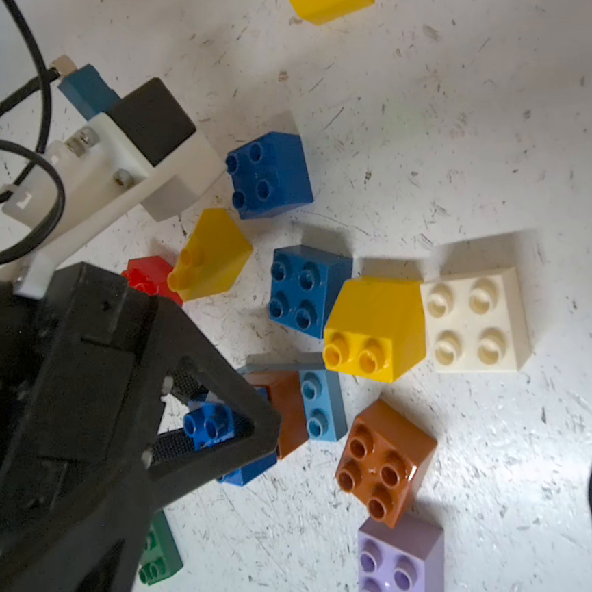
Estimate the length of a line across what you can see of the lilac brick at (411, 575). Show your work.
True size: about 3.5 cm
Opposite edges: (359, 575), (443, 575)
Size in pixels = 443 - 359 = 84 px
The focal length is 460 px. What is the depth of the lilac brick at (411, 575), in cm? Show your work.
Depth = focal length * true size / size in pixels = 460 * 3.5 / 84 = 19.2 cm
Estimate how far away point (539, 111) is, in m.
0.165
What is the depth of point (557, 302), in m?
0.166
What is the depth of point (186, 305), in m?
0.276
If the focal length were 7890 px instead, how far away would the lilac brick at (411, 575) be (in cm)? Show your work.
Depth = focal length * true size / size in pixels = 7890 * 3.5 / 84 = 328.8 cm
